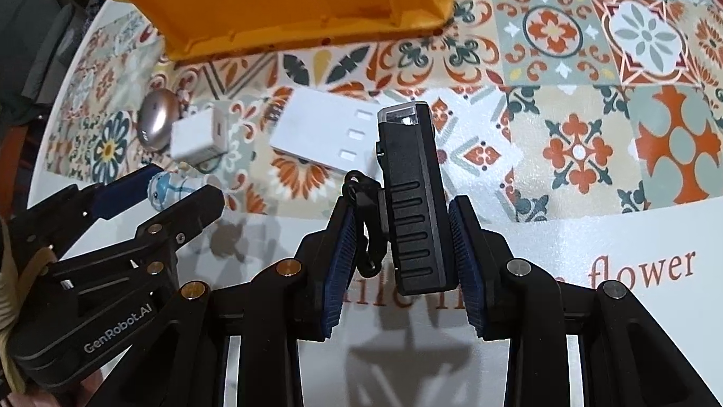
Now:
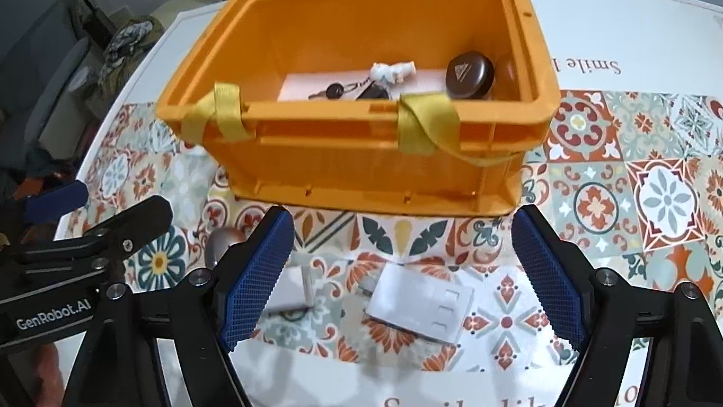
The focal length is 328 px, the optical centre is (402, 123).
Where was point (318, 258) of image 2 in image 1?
[237, 102]
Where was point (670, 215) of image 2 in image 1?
[652, 51]
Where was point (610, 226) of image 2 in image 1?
[573, 51]
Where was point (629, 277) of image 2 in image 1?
[606, 112]
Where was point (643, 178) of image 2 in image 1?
[612, 9]
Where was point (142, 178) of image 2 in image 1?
[103, 82]
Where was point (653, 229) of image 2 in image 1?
[631, 62]
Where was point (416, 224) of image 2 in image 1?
[336, 53]
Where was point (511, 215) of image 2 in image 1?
[444, 34]
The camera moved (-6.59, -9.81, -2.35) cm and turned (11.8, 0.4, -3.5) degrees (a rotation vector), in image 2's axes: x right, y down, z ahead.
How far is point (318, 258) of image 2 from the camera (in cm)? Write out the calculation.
In image 1: (237, 102)
Lens distortion: too large to triangulate
Estimated depth ≈ 27.6 cm
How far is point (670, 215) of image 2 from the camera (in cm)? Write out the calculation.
In image 1: (652, 51)
Lens distortion: too large to triangulate
Estimated depth ≈ 24.4 cm
